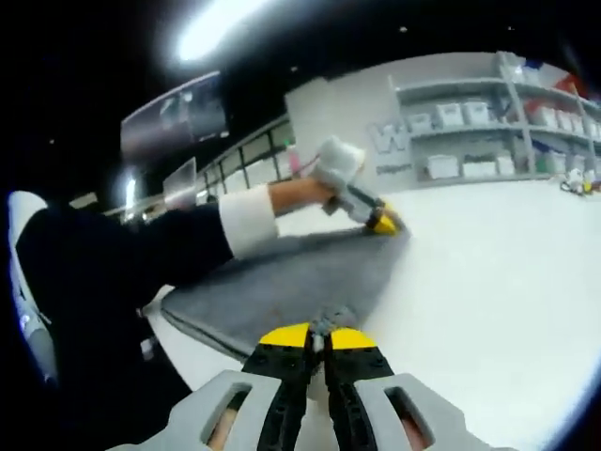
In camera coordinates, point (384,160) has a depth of 101.1 in.
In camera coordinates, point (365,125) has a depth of 99.3 in.
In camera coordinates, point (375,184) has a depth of 108.2 in.
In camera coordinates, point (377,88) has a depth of 87.9 in.
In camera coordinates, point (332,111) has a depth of 103.8 in.
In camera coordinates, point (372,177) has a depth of 107.6 in.
